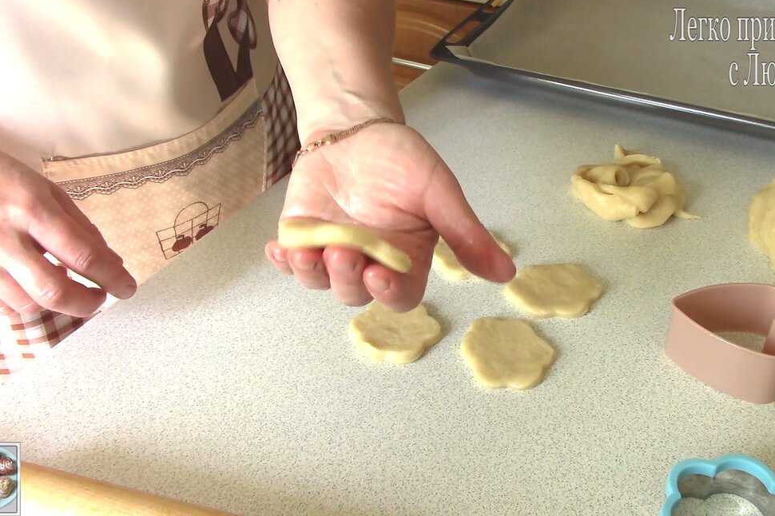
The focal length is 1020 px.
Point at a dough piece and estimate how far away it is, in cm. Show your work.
Pixel: (341, 239)
Edges: (279, 225), (408, 257)
Apparent size = sqrt((408 - 279)**2 + (257 - 225)**2) = 133 px
Physical size ~ 6.1 cm
Depth = focal length * physical size / apparent size = 1020 * 6.1 / 133 = 46.8 cm
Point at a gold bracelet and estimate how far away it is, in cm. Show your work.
Pixel: (339, 136)
Edges: (293, 157), (393, 119)
Apparent size = sqrt((393 - 293)**2 + (157 - 119)**2) = 107 px
Physical size ~ 5.4 cm
Depth = focal length * physical size / apparent size = 1020 * 5.4 / 107 = 51.5 cm
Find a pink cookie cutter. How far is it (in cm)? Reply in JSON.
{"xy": [726, 354], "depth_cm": 51.6}
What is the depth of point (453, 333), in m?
0.572
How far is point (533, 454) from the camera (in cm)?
50.1
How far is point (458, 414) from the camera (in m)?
0.522
